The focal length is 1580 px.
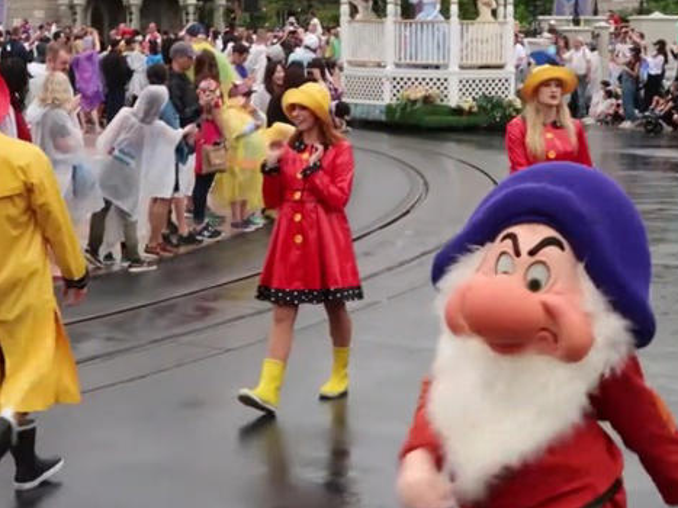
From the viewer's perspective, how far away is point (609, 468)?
13.1 feet

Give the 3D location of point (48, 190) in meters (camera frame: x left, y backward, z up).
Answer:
(1.22, -6.69, 0.27)

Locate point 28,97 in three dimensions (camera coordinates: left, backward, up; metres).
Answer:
(3.16, -16.23, 1.59)

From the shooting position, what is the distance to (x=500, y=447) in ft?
12.5

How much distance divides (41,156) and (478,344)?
11.1 feet

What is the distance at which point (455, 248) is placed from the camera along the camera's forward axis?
4.01 m

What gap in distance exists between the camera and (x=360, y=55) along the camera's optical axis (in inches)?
1152

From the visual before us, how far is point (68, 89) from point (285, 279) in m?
3.57

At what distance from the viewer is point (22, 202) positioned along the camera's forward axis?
6681 mm

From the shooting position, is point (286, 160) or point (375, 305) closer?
point (286, 160)

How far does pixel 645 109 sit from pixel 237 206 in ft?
51.8

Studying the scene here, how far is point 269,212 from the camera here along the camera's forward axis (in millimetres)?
15798

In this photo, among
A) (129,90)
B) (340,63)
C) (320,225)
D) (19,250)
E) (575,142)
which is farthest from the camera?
(340,63)

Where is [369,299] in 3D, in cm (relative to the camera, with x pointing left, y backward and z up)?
(-22, -1155, -33)

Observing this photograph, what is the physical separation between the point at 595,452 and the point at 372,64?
25534 millimetres

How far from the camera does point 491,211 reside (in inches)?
156

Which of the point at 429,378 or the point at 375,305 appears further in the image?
the point at 375,305

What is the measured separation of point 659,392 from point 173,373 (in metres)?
2.79

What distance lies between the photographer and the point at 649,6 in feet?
202

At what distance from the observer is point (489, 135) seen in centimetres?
2692

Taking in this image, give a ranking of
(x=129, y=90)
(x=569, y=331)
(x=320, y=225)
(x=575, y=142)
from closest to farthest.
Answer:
(x=569, y=331) → (x=320, y=225) → (x=575, y=142) → (x=129, y=90)

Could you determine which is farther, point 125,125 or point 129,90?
point 129,90

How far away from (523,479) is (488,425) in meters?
0.18
